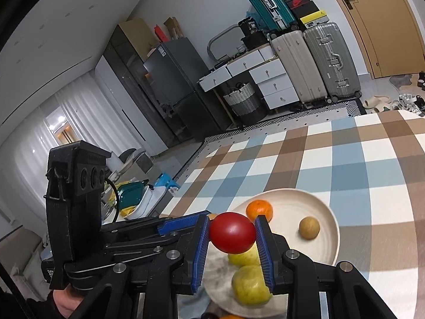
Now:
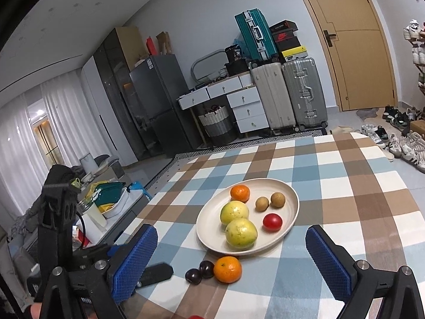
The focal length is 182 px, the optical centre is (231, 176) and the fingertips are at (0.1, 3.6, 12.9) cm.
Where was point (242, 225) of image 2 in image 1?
[250, 282]
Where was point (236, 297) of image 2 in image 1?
out of view
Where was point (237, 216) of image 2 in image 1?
[247, 261]
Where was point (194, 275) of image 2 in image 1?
out of view
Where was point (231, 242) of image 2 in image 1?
[238, 299]
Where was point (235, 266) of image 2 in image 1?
out of view
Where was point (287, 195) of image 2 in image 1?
[322, 218]
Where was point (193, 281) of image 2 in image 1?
out of view
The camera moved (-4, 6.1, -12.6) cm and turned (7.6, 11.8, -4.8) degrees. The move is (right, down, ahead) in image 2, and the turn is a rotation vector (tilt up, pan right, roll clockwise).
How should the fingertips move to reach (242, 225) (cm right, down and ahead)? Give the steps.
In image 1: (250, 282)
Lens distortion: too large to triangulate
Depth ~ 28.5 cm
Right of the camera ~ 1.7 cm
Down from the camera ~ 7.9 cm
Offset = (right, down, depth) - fingertips = (1.7, 7.9, 28.5) - (0.1, 3.6, 12.9) = (1.6, 4.3, 15.6) cm
Would the fingertips close on that exact spot? no
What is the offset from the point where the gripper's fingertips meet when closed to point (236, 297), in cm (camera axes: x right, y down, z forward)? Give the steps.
In image 1: out of view, so can't triangulate
Depth ~ 22.6 cm
Right of the camera ~ 0.7 cm
Down from the camera ~ 18.0 cm
Offset = (right, down, depth) - fingertips = (0.7, 18.0, 22.6) - (0.1, 3.6, 12.9) = (0.6, 14.4, 9.7) cm
Would the fingertips close on that exact spot? no
